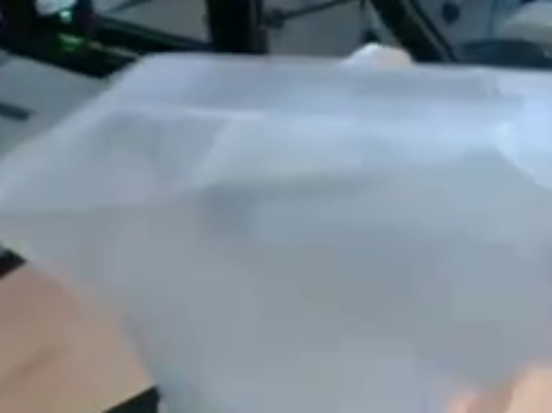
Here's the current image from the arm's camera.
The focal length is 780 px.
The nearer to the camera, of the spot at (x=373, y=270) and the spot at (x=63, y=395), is the spot at (x=373, y=270).
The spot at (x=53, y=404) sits 39.7 centimetres from the camera.
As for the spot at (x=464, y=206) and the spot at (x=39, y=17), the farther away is the spot at (x=39, y=17).
